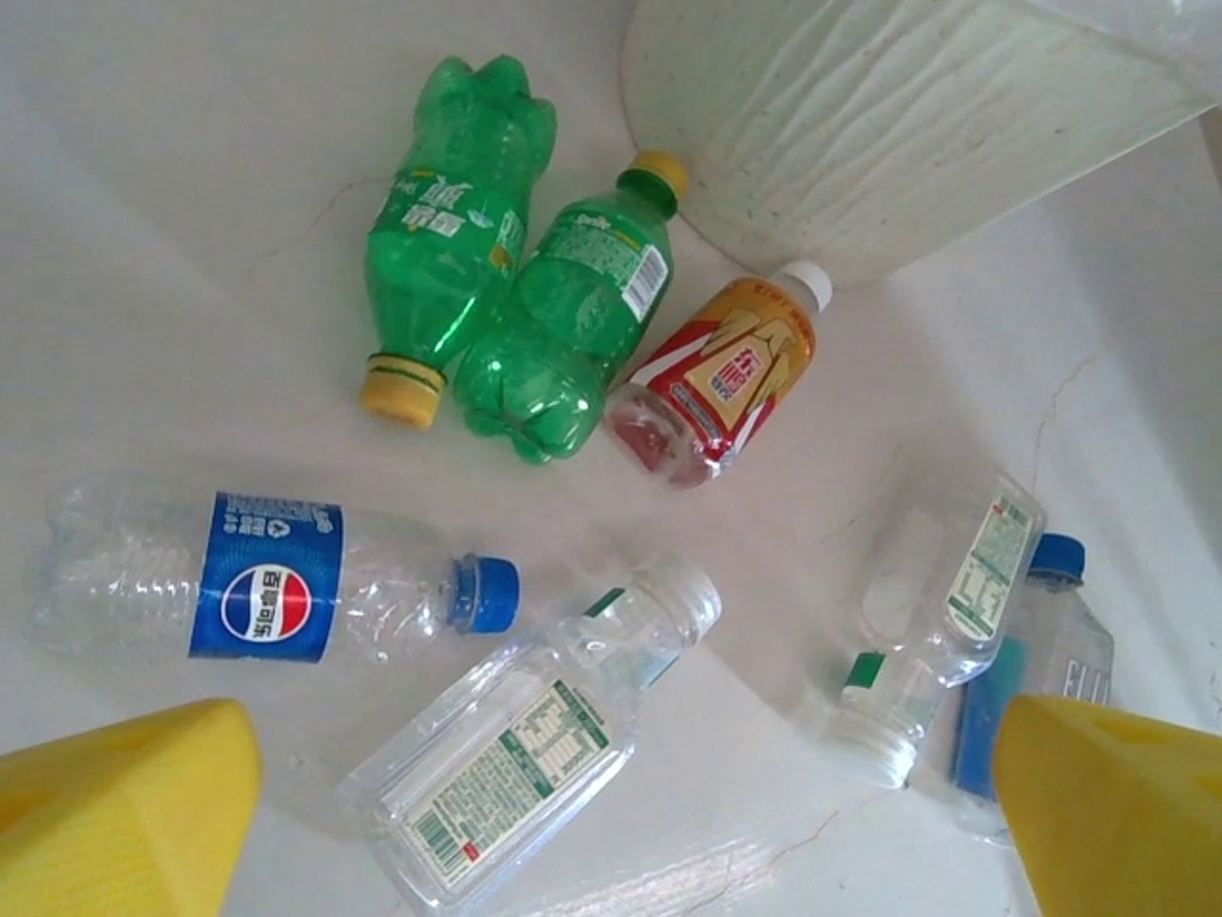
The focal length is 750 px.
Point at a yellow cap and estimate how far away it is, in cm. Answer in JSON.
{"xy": [401, 390], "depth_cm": 29.0}
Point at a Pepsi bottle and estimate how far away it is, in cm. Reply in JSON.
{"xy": [155, 572], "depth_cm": 22.8}
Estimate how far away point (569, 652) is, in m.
0.280
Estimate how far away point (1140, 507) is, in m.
0.496
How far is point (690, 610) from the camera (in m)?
0.306
